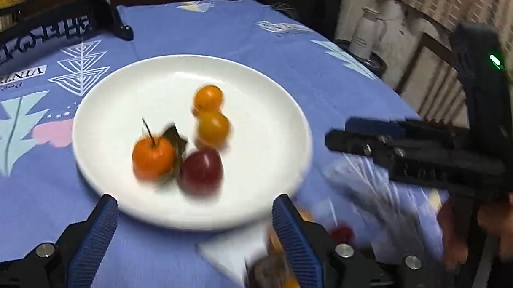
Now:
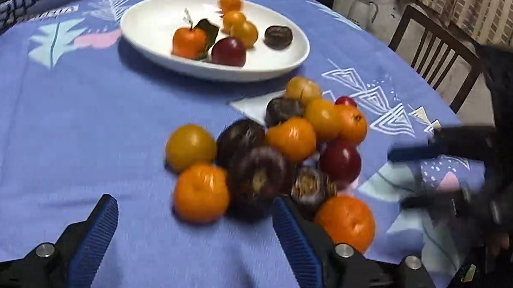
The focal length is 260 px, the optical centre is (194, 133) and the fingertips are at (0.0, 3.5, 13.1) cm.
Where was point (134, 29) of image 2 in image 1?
[94, 125]
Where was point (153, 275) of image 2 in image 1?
out of view
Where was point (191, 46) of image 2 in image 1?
[154, 167]
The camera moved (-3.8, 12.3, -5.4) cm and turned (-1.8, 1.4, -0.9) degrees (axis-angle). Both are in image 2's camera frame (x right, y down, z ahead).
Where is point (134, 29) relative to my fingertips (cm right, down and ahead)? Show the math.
Same point in image 1: (94, 125)
Lens distortion: too large to triangulate
Depth by eye ≈ 32.0 cm
Right of the camera ≈ -8.0 cm
Down from the camera ≈ -13.8 cm
From the fingertips = (right, down, depth) - fingertips = (-8.0, -13.8, 32.0) - (0.0, 3.5, 13.1) = (-8.0, -17.3, 18.9) cm
If I closed now, would that point be between the fingertips? no
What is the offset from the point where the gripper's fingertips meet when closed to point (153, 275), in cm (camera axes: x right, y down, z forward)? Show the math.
Same point in image 1: out of view, so can't triangulate
Depth by eye ≈ 14.1 cm
Right of the camera ≈ -2.5 cm
Down from the camera ≈ 8.7 cm
From the fingertips = (right, down, depth) - fingertips = (-2.5, 8.7, 14.1) - (0.0, 3.5, 13.1) = (-2.5, 5.2, 1.0) cm
If I closed now, would that point be between the fingertips? no
